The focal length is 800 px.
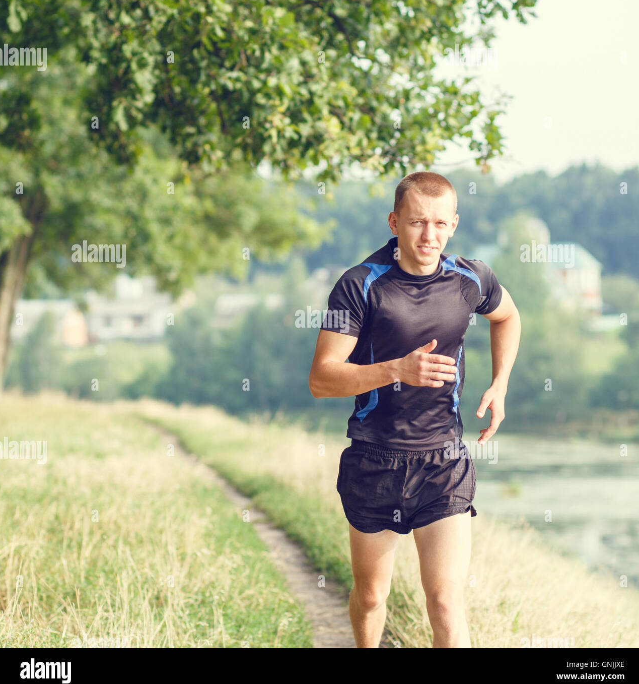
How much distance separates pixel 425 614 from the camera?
4.71 m

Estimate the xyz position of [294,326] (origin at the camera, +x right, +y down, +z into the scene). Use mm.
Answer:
(-2041, -1265, 65135)

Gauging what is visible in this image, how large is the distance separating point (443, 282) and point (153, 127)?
13.4m

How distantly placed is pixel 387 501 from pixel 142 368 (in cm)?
7152

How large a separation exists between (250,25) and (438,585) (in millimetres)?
3649

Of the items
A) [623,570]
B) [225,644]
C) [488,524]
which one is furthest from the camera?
[623,570]

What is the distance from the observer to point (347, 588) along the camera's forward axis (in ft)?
19.5

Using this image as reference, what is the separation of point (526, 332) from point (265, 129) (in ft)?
163

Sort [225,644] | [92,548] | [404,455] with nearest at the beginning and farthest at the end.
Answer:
1. [404,455]
2. [225,644]
3. [92,548]

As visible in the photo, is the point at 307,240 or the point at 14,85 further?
the point at 307,240

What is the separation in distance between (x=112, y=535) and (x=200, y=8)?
366cm

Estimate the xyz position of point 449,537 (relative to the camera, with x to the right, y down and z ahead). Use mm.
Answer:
(529, 795, 3265)

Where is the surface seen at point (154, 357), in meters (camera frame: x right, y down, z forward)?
(-15.31, 1.45, 74.74)

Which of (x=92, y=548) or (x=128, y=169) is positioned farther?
(x=128, y=169)

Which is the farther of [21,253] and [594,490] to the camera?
[594,490]

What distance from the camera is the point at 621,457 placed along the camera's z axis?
108 ft

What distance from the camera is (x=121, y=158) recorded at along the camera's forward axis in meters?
7.24

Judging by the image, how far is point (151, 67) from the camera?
557 cm

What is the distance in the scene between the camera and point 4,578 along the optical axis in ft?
15.6

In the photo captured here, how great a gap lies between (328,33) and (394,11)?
0.52 meters

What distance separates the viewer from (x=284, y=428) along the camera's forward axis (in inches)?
650

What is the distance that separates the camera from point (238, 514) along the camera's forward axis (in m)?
8.21

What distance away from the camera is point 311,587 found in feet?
20.0
